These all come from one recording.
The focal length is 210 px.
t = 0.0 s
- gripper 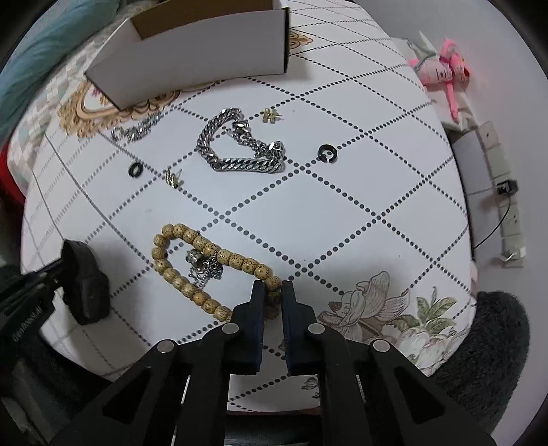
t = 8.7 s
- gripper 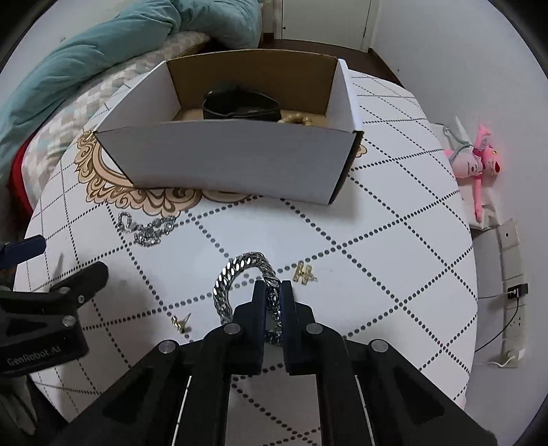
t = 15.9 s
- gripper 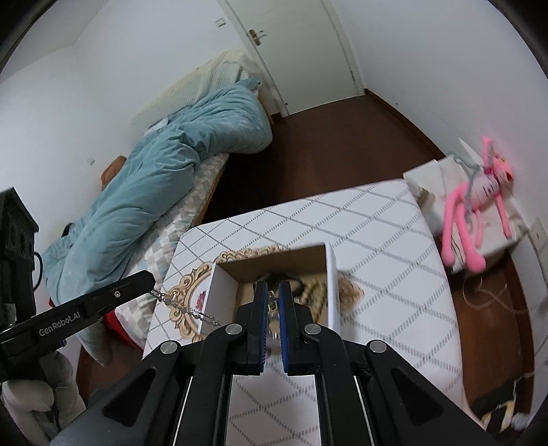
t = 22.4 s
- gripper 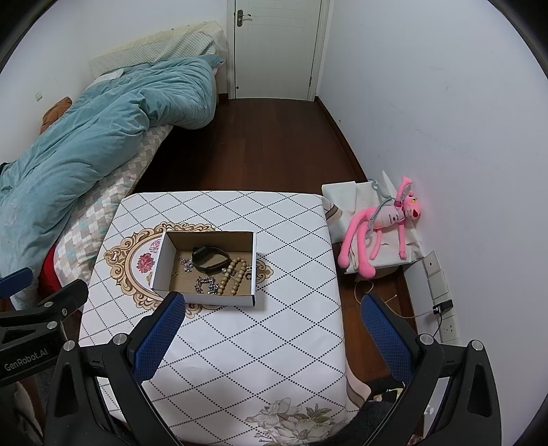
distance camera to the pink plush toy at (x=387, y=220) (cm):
75.6
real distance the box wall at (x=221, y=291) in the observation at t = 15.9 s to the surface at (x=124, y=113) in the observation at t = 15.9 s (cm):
275.4
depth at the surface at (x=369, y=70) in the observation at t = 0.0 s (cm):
15.1
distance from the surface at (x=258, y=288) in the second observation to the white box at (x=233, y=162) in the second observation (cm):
7.7
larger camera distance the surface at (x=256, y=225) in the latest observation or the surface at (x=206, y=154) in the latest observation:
surface at (x=206, y=154) in the latest observation
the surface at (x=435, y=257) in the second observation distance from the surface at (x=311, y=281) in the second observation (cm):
11.1
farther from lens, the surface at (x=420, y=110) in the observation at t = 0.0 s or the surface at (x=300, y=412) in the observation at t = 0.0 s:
surface at (x=420, y=110) in the observation at t = 0.0 s
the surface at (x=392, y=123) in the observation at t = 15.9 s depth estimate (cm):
123.7
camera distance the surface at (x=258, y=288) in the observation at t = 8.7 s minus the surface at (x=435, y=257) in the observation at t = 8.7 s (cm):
-2.3
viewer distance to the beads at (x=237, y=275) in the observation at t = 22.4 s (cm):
40.1
